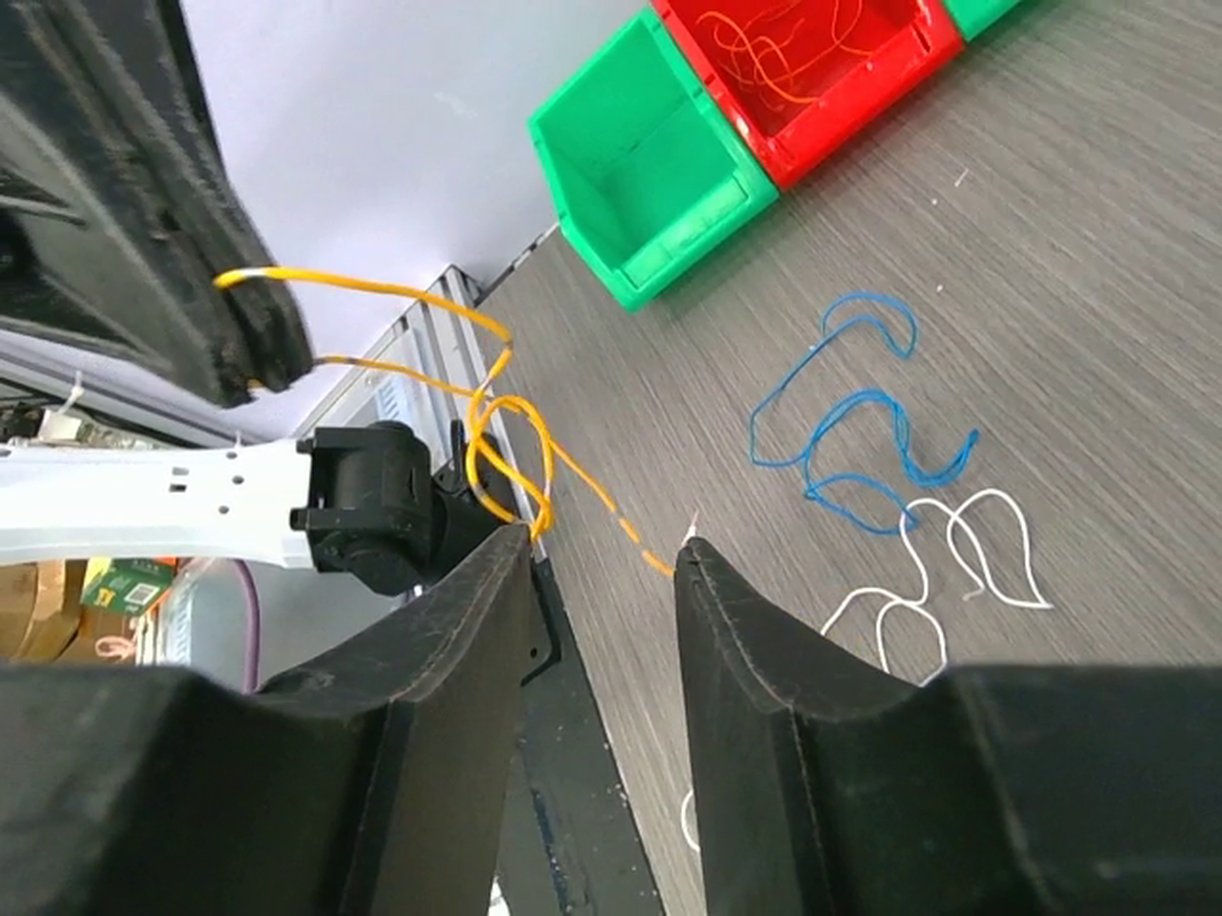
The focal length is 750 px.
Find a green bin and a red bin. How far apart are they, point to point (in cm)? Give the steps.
Green bin: at (655, 180), depth: about 56.0 cm
Red bin: at (799, 71), depth: about 49.4 cm
Gap across the image: about 10.4 cm
Depth gap = 56.0 - 49.4 = 6.6 cm
Total distance = sqrt(gap across the image^2 + depth gap^2) = sqrt(10.4^2 + 6.6^2) = 12.3 cm
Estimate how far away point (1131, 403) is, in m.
0.314
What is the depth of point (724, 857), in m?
0.086
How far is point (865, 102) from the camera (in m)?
0.417
